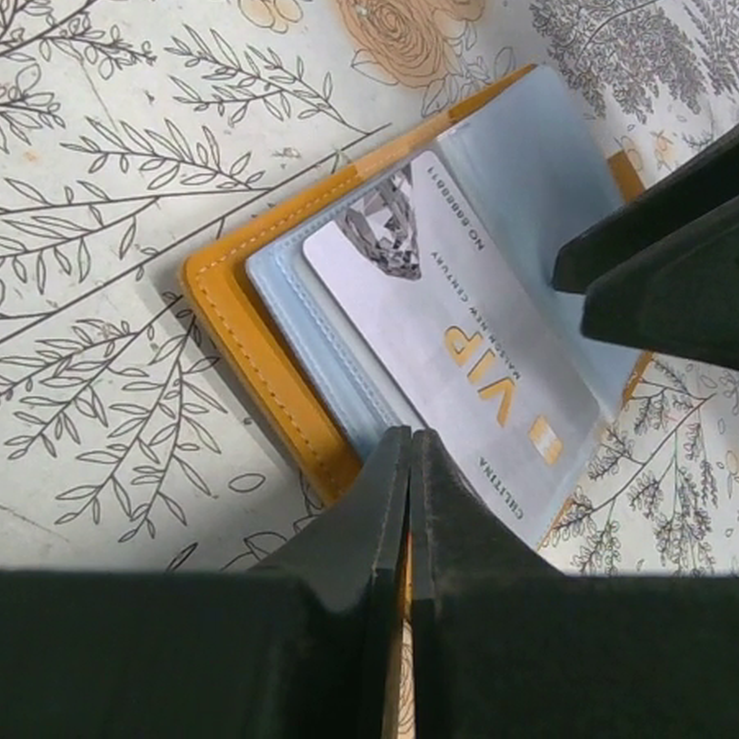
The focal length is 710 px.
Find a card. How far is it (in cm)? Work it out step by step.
Position in the image: (407, 262)
Edges: (361, 193), (569, 482)
Size in pixels = √((569 - 361)² + (482 - 193)²) = 356 px
Physical size ≈ 8.9 cm
Distance = focal length × physical size / size in pixels = 710 × 8.9 / 356 = 17.8 cm
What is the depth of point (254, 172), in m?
0.157
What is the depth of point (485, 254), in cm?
18.2
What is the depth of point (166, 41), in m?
0.152
